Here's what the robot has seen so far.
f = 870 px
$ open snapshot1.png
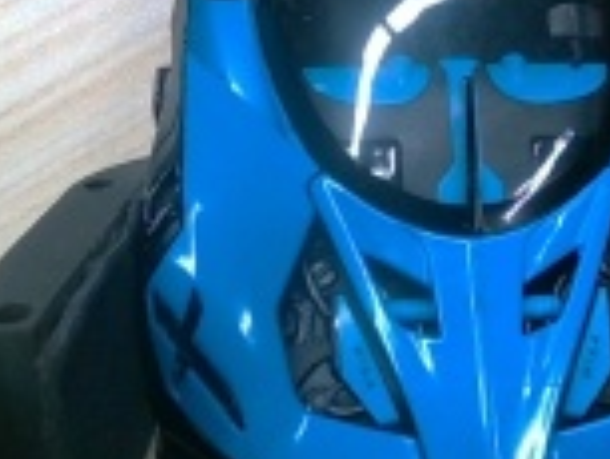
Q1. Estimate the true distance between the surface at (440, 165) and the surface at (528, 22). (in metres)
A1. Roughly 0.016m.

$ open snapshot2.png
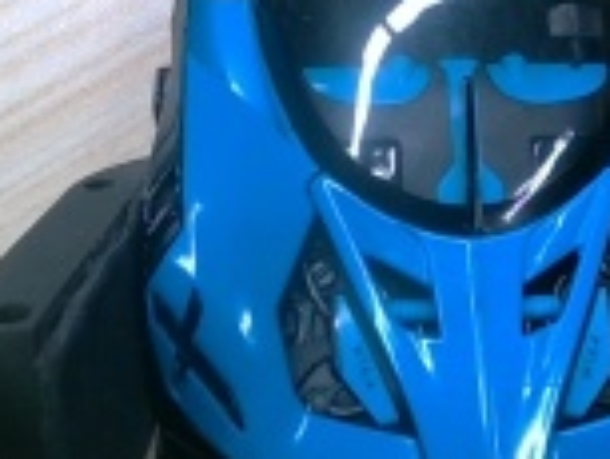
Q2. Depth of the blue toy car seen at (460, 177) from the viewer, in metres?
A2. About 0.076m from the camera.

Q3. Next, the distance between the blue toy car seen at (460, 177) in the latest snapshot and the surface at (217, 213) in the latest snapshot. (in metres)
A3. Roughly 0.022m in a straight line.

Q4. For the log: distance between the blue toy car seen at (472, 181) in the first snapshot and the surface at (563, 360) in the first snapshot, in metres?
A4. Approximately 0.017m.

